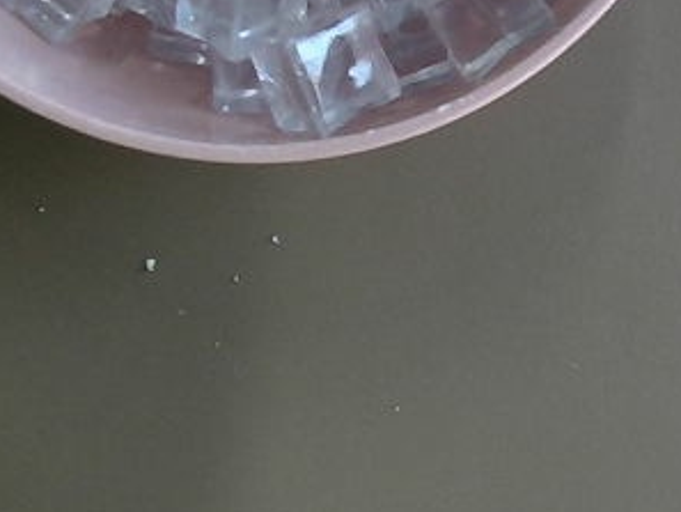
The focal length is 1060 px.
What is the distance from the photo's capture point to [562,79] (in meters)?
0.309

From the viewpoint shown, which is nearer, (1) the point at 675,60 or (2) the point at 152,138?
(2) the point at 152,138

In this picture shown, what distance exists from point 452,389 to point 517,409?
0.020 meters

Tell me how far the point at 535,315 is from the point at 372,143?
0.379ft

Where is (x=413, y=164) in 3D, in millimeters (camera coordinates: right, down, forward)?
(22, -27, 314)

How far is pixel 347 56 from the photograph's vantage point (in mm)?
240

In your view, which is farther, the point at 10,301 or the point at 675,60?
the point at 10,301

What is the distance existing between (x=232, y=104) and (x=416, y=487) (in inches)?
5.11

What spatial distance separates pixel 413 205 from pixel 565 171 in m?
0.046

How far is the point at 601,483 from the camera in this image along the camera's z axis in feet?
1.031

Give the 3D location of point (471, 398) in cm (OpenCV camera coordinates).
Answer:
(3.9, 4.3, 31.6)

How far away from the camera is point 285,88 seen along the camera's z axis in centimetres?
24.2

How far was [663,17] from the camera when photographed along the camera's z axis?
1.001 feet

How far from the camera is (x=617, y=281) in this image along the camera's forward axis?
310mm

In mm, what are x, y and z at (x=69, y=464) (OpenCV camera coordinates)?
(-81, 63, 328)

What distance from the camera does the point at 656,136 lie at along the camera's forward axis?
307mm

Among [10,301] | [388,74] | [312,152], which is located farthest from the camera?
[10,301]

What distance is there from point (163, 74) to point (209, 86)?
13 mm

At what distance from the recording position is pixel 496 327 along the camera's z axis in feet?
1.032

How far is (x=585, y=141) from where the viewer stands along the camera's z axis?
0.309 meters

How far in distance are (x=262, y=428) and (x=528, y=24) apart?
152 millimetres

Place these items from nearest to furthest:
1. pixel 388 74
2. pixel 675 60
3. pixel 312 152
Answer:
pixel 312 152 → pixel 388 74 → pixel 675 60
